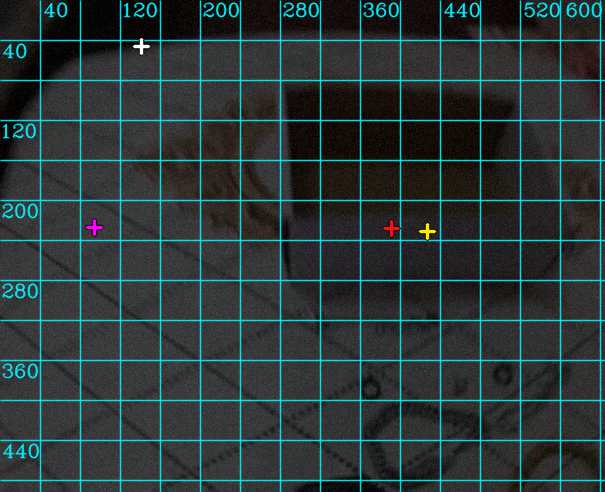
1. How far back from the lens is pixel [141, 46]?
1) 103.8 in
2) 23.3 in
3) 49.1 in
3
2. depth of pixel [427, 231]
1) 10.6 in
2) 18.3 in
1
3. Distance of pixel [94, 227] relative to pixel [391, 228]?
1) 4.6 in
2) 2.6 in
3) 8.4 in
3
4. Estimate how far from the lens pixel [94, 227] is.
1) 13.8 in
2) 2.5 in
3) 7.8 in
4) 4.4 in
1
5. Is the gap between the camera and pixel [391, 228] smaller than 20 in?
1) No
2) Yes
2
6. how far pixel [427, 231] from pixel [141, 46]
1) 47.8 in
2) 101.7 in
1
